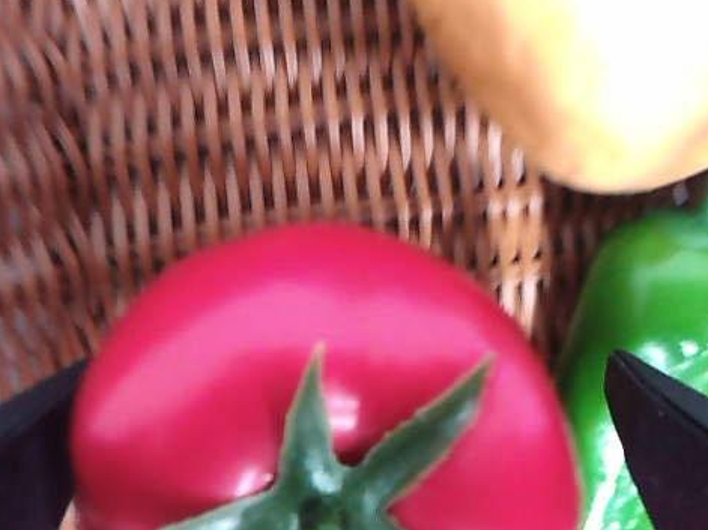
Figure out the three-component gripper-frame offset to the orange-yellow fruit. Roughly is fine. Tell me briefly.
Looks like 4 centimeters right, 6 centimeters up and 0 centimeters forward.

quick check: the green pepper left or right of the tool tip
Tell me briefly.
right

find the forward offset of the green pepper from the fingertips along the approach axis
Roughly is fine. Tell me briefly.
1 centimeter along the approach axis.

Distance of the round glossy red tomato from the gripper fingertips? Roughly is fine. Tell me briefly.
Distance is 3 centimeters.

